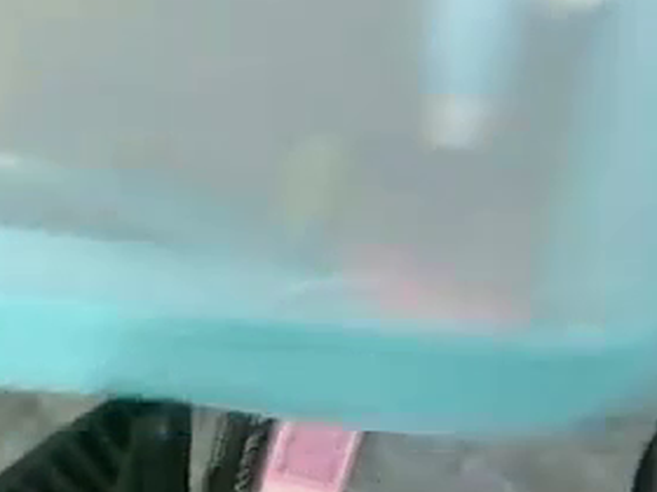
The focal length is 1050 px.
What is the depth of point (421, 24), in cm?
16.6
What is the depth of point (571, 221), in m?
0.174
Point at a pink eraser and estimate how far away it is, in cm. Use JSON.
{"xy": [310, 455], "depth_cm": 22.3}
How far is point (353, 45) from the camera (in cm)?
16.6
